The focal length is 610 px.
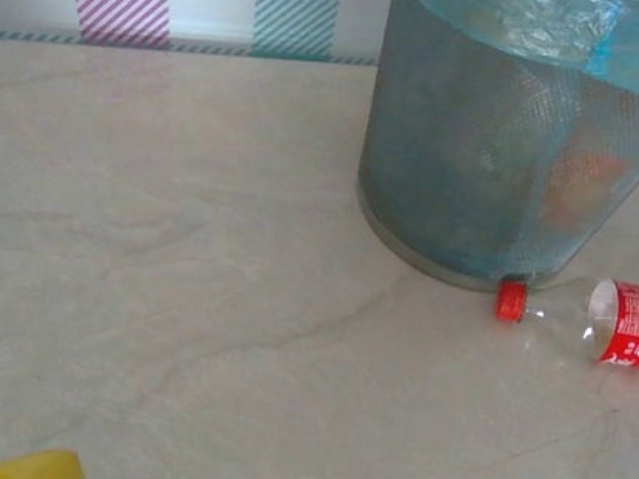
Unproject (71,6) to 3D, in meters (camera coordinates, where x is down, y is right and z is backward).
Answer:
(-0.230, -0.245, -0.620)

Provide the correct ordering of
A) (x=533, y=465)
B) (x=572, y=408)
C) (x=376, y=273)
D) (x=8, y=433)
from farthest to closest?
(x=376, y=273) > (x=572, y=408) > (x=533, y=465) > (x=8, y=433)

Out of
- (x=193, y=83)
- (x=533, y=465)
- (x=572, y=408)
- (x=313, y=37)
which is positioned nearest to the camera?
(x=533, y=465)

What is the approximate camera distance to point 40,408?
0.380 meters

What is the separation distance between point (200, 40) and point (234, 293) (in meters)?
0.333

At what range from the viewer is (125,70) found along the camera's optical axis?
60.6 centimetres

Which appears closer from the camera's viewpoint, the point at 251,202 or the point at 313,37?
the point at 251,202

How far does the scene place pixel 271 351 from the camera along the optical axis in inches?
16.89

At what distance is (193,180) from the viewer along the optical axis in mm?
524

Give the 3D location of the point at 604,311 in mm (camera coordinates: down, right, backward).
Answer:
(55, 217, -443)

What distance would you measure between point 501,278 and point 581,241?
0.228 feet

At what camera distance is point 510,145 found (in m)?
0.380

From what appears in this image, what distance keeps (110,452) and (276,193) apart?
0.248 m

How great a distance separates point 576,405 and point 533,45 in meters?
0.275

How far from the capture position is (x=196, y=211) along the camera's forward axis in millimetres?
502

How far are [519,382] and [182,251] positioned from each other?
0.902 ft

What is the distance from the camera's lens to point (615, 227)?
57.0 centimetres

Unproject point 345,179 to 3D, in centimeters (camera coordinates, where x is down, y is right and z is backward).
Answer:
(-5.5, 2.5, -55.4)

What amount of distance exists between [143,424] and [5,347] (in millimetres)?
106

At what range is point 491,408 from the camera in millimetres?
423

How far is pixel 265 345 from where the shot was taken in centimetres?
43.1

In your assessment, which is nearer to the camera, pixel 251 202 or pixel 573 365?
pixel 573 365
